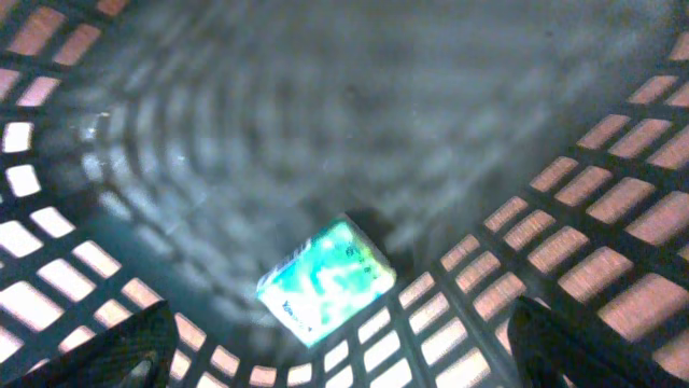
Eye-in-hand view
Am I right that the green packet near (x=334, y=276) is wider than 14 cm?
no
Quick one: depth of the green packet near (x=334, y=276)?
The depth is 21.6 cm.
